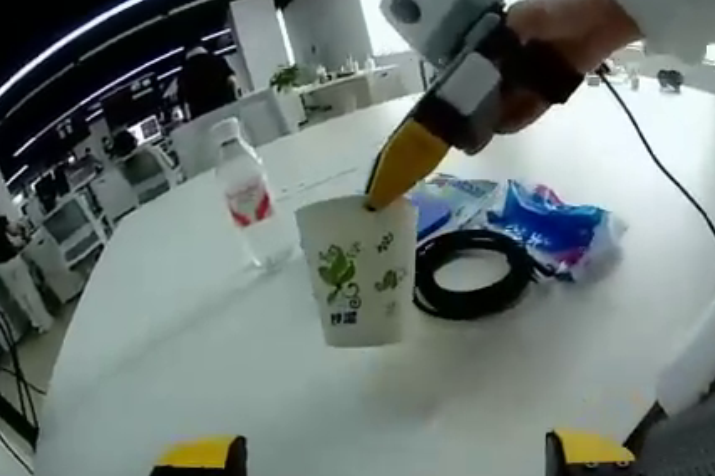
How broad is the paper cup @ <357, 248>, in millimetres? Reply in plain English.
The physical width of the paper cup @ <357, 248> comes out to 58 mm.

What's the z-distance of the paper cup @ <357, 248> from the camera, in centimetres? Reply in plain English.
The paper cup @ <357, 248> sits 18.2 cm from the camera.

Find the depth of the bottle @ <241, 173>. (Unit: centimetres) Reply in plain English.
The distance between the lens and the bottle @ <241, 173> is 32.2 cm.

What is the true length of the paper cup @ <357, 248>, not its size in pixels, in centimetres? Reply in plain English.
The physical length of the paper cup @ <357, 248> comes to roughly 8.2 cm.

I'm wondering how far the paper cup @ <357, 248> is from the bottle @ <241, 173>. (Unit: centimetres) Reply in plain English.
In the real scene, the bottle @ <241, 173> and the paper cup @ <357, 248> are separated by 21.7 cm, point to point.

